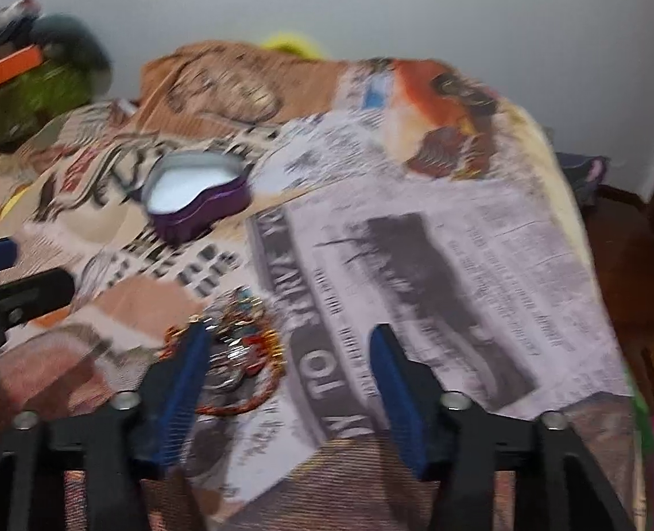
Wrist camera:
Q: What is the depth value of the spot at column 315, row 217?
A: 25.9 cm.
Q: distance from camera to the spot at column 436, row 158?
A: 43.9 cm.
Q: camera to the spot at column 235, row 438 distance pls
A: 12.6 cm.
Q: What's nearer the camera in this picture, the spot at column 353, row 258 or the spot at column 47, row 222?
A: The spot at column 353, row 258.
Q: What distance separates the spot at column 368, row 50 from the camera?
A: 124.8 cm.
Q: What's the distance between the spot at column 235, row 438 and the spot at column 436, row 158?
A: 41.8 cm.
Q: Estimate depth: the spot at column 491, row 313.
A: 22.6 cm.
